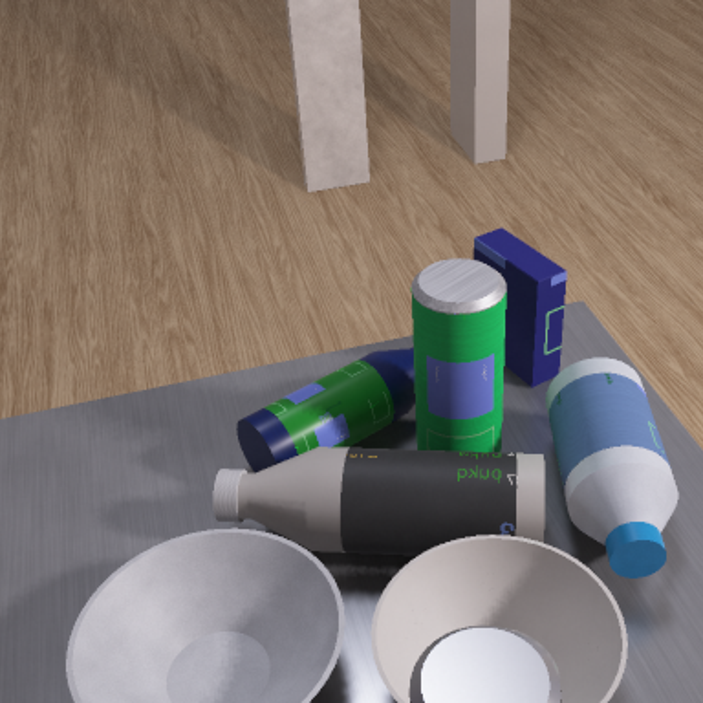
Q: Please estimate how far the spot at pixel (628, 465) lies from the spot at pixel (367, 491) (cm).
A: 14.2
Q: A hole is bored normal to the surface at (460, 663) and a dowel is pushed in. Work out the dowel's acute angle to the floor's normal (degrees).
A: 0
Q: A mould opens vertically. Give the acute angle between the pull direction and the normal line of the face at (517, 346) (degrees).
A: 90
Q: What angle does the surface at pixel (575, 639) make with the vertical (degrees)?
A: 36
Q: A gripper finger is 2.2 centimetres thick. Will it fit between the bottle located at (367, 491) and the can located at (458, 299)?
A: No.
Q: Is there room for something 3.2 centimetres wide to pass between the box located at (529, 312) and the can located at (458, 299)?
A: Yes.
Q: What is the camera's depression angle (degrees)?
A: 37
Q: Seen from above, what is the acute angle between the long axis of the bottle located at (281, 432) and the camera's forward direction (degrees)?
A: 56
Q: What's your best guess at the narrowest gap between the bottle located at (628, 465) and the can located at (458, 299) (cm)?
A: 3.0
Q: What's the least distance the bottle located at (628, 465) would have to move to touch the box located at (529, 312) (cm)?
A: 4.7
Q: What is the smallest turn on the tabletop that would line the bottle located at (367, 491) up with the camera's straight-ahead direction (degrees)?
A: 80
